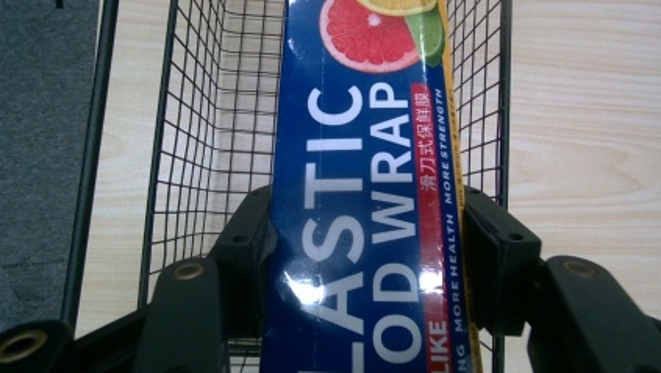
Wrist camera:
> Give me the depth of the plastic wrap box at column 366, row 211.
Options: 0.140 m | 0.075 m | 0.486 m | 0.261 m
0.075 m
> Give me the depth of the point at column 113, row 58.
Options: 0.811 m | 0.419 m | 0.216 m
0.216 m
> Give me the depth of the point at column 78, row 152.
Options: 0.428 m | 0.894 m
0.894 m
